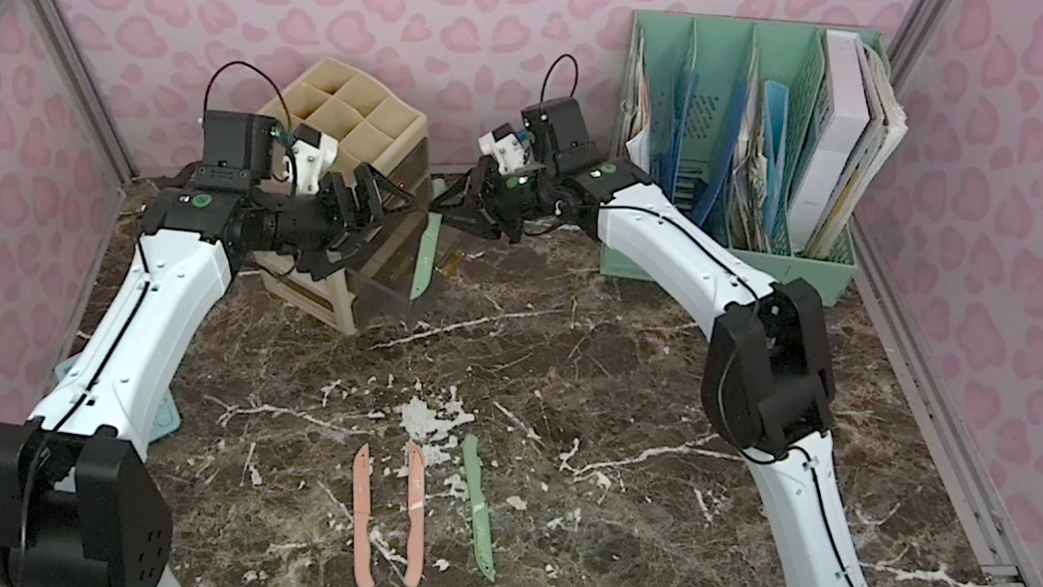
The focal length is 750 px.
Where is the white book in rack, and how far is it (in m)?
(861, 121), 0.918 m
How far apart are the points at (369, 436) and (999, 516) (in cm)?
77.8
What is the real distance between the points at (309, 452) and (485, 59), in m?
0.609
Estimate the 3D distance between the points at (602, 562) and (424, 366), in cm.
32.4
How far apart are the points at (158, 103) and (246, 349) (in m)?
0.434
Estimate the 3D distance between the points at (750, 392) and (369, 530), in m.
0.476
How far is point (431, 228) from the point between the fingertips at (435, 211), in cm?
2.4
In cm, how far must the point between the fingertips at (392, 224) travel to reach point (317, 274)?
9.7
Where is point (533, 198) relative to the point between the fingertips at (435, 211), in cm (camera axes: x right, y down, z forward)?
11.1, -1.2, -10.0
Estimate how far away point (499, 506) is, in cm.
88.6
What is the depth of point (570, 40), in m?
1.097
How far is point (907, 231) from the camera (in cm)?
112.2
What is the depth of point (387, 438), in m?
0.939
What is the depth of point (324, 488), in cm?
89.9
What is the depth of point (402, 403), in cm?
97.1
